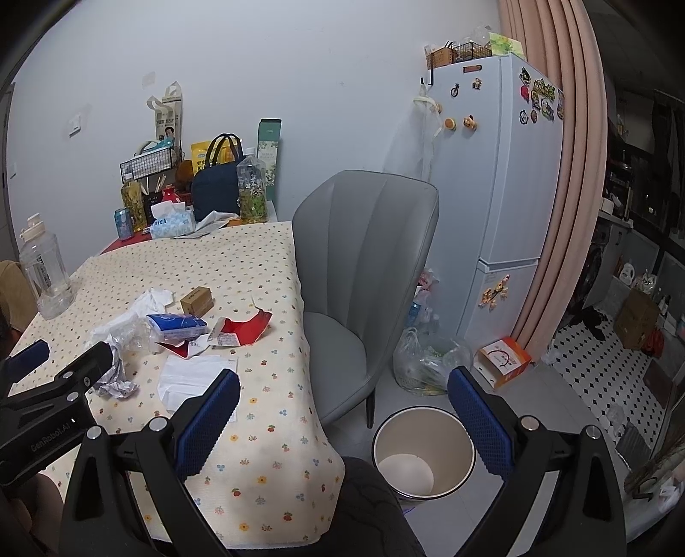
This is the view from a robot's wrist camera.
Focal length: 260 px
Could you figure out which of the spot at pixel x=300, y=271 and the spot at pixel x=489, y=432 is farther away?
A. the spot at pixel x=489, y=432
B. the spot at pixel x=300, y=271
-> B.
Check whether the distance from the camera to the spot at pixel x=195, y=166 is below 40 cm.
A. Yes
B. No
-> B.
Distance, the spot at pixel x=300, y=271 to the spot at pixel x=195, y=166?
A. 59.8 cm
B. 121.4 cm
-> A.
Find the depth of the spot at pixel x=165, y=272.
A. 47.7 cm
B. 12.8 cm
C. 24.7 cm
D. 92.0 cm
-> A.
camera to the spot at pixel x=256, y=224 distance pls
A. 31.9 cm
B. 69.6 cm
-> B.
